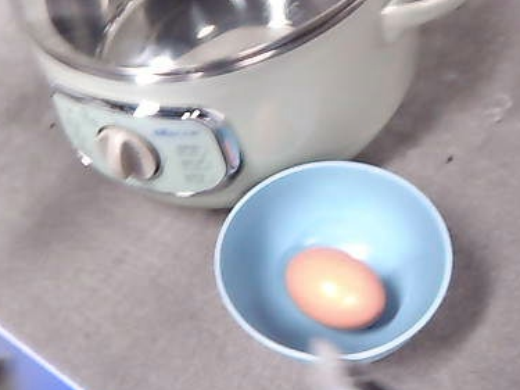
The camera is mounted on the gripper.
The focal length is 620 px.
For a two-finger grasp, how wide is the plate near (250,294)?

Around 12.2 cm, I'd say.

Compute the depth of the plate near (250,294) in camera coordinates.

I'd estimate 36.1 cm.

